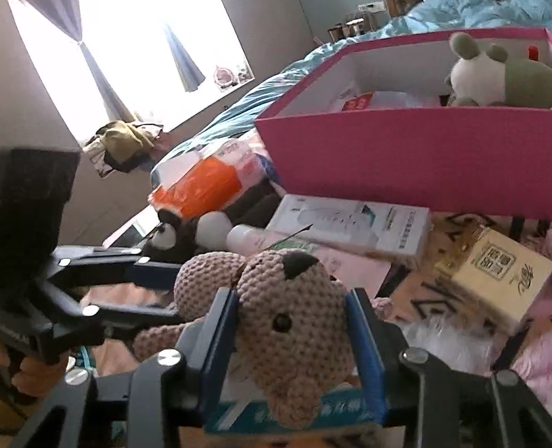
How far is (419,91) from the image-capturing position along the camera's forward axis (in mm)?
389

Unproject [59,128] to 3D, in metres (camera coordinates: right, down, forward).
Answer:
(-1.396, -0.598, 1.620)

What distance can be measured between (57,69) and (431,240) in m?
2.503

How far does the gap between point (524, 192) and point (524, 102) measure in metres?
0.108

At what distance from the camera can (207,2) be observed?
2.088m

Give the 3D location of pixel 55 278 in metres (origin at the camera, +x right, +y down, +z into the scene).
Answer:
(-0.144, 0.036, 0.169)

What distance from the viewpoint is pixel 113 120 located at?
210.3cm

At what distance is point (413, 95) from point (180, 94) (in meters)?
2.396

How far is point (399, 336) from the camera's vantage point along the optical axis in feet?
0.287

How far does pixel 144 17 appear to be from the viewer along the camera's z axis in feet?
6.436

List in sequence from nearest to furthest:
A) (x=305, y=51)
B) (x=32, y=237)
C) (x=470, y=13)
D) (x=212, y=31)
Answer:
(x=32, y=237) < (x=470, y=13) < (x=212, y=31) < (x=305, y=51)

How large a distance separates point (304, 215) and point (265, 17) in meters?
2.712

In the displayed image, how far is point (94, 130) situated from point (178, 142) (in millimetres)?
678

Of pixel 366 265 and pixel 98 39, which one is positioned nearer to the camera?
pixel 366 265

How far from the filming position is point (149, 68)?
215.6 cm

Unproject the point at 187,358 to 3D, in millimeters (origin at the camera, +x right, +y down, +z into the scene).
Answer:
(-25, 38, 81)

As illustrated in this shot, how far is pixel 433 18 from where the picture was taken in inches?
50.69

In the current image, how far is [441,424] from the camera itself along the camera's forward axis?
0.051 m

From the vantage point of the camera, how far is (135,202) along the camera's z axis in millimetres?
2090

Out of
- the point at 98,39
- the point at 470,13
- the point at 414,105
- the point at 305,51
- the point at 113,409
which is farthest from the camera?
the point at 305,51

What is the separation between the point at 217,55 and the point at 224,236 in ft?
8.433

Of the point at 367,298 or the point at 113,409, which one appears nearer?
the point at 113,409

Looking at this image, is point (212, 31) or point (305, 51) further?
point (305, 51)
